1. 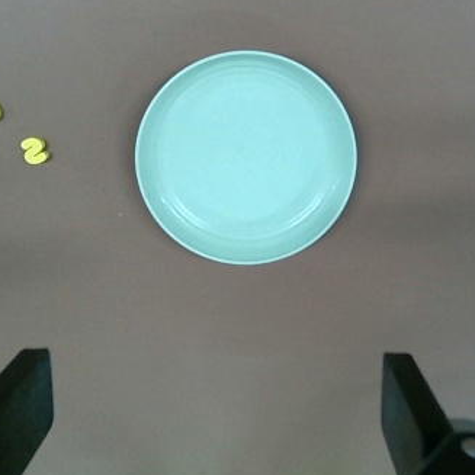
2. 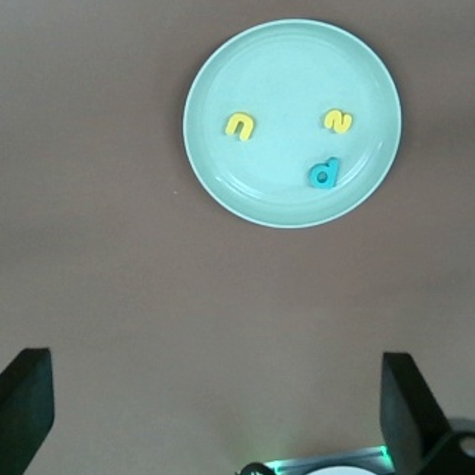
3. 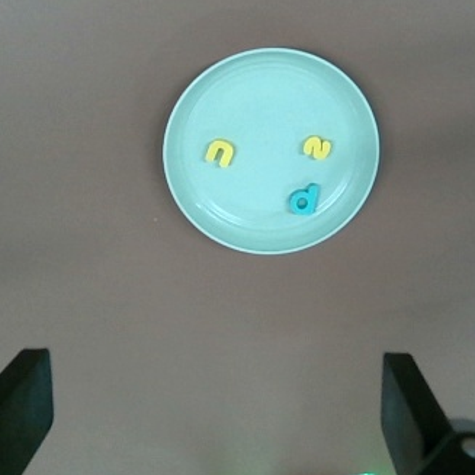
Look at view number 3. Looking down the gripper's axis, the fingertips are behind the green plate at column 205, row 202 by 15.0 inches.
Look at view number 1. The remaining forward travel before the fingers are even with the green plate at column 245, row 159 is 14.4 inches.
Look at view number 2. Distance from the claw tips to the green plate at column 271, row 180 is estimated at 15.3 inches.
